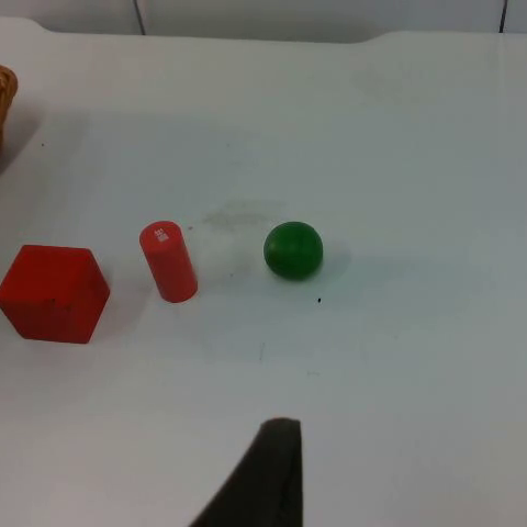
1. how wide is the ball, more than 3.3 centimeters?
Yep.
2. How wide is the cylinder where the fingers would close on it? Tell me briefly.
That'd be about 2.8 centimeters.
